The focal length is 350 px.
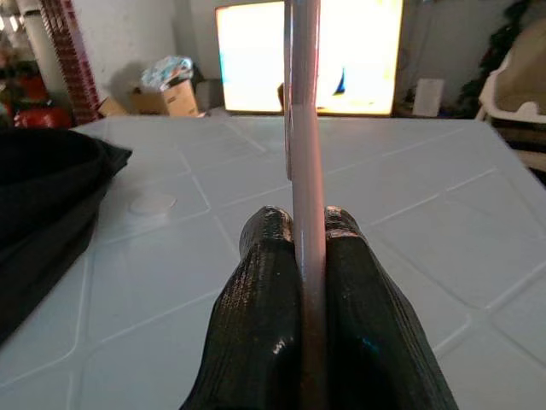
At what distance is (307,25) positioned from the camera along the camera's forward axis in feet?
0.263

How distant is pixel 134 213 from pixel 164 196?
0.038m

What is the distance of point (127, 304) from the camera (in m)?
0.223

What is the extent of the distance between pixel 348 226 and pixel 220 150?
411mm

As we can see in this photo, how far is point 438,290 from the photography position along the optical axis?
21.9 cm

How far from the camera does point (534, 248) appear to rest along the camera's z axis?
0.250 metres

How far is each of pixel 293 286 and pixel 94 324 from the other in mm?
193

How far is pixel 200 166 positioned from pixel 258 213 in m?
0.348

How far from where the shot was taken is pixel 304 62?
84 millimetres

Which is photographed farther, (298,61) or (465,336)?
(465,336)

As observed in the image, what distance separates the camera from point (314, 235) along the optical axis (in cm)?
7.3

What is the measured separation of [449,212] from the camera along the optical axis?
0.991 ft

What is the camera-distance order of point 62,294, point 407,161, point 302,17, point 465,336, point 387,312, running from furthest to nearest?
point 407,161 > point 62,294 > point 465,336 > point 302,17 > point 387,312

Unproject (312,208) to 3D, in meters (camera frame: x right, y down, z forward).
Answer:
(0.009, 0.002, 0.075)

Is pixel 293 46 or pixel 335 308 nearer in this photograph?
pixel 335 308

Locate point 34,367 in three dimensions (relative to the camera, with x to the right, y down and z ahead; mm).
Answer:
(-127, 89, 185)

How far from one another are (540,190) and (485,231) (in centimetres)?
10.5

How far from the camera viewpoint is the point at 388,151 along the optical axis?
43.3 cm

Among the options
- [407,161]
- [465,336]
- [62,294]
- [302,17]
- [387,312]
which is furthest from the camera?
[407,161]

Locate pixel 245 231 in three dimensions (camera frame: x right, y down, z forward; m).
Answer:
(-0.007, 0.008, 0.090)

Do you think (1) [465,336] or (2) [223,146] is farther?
(2) [223,146]

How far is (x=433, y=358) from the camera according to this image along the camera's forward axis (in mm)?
56
